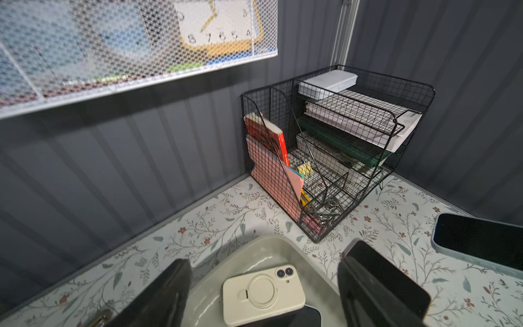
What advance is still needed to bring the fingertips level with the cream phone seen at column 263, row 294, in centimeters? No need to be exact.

14 centimeters.

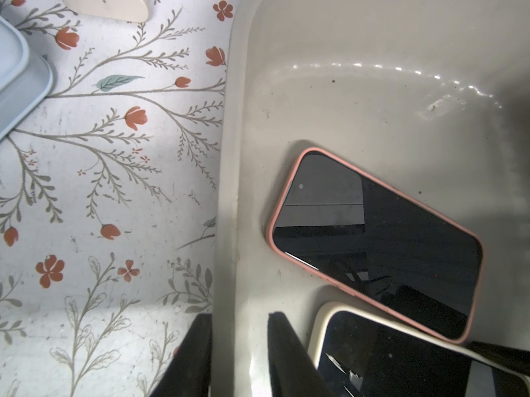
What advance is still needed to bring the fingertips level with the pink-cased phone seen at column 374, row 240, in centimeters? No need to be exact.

5 centimeters.

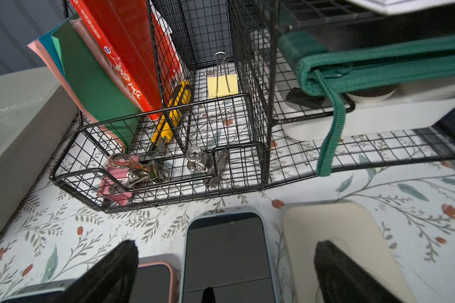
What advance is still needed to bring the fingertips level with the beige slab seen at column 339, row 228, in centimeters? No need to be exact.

6 centimeters.

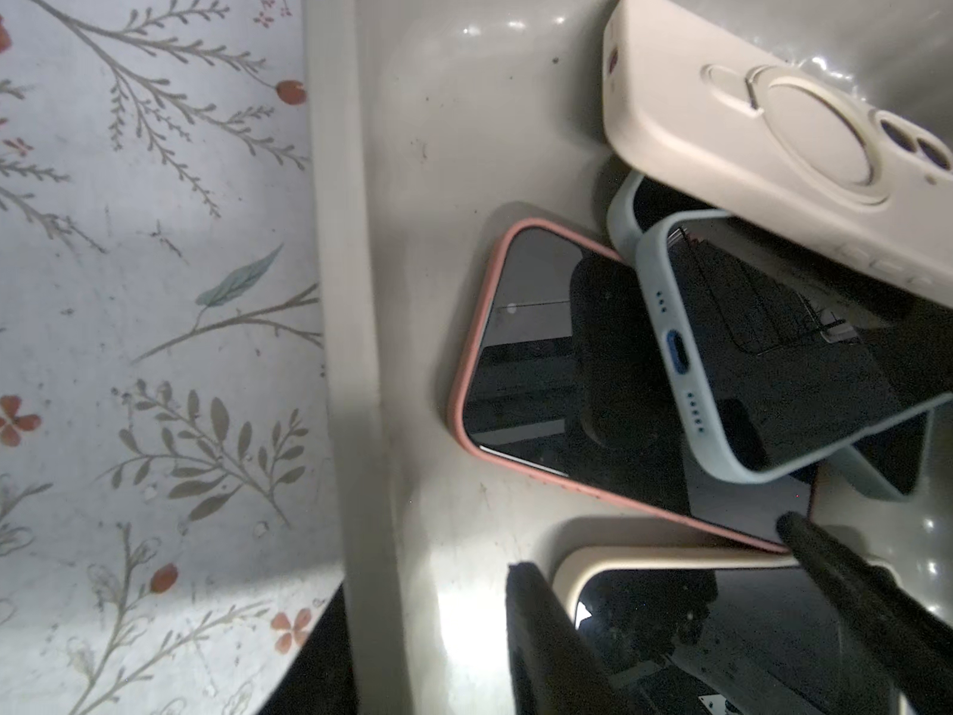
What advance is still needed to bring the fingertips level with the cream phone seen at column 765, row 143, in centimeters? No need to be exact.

7 centimeters.

